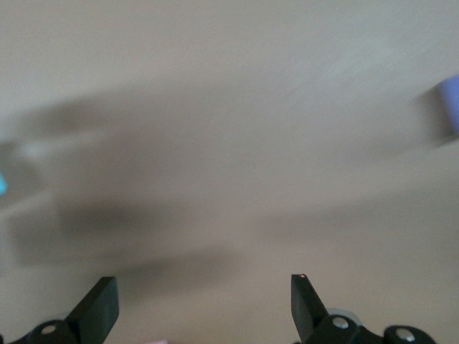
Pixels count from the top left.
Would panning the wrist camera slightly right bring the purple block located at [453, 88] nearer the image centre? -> Yes.
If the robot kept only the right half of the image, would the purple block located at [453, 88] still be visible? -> Yes.
